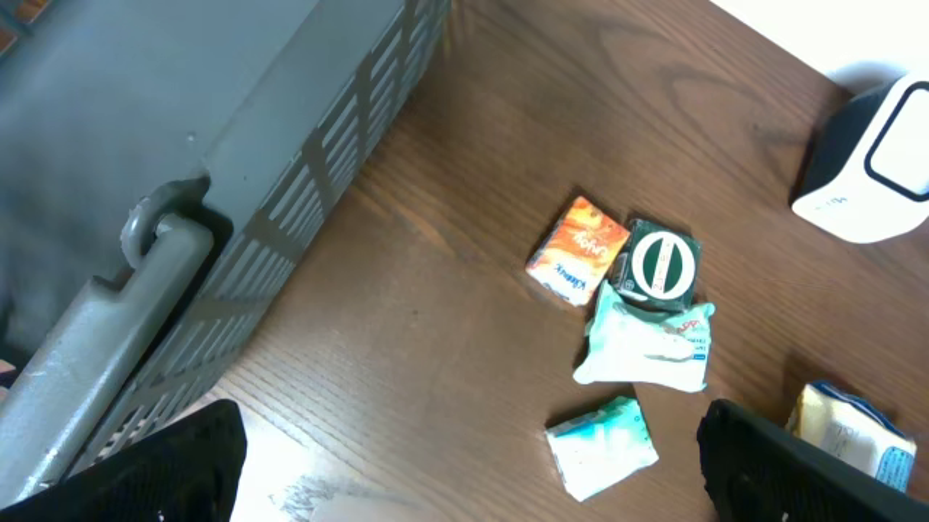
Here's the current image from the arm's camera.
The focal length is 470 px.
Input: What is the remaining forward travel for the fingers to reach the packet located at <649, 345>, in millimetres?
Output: 229 mm
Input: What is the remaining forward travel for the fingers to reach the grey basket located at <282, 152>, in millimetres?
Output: 38 mm
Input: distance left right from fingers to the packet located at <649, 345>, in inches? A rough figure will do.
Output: Right by 6 in
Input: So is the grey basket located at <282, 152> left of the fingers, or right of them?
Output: Left
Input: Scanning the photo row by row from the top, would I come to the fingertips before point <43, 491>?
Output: Yes
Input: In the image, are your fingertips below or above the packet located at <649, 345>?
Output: Below
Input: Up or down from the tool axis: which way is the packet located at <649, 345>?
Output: Down
